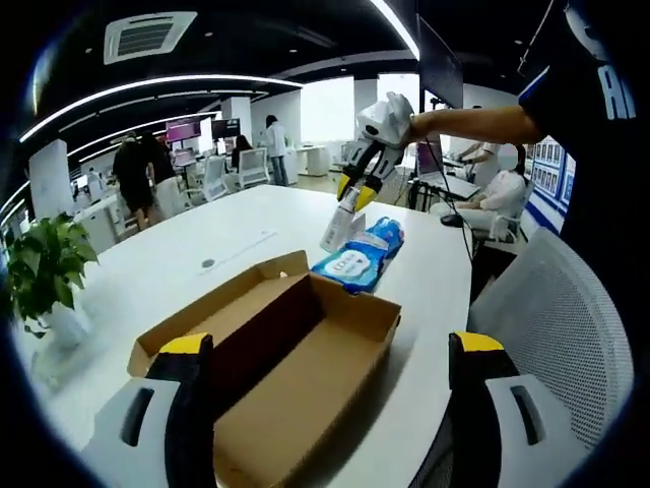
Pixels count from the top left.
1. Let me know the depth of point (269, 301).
Around 277 millimeters
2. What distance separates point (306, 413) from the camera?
Around 206 millimeters
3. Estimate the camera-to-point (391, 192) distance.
Around 2883 millimeters
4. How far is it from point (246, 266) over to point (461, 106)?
Around 1356 millimeters
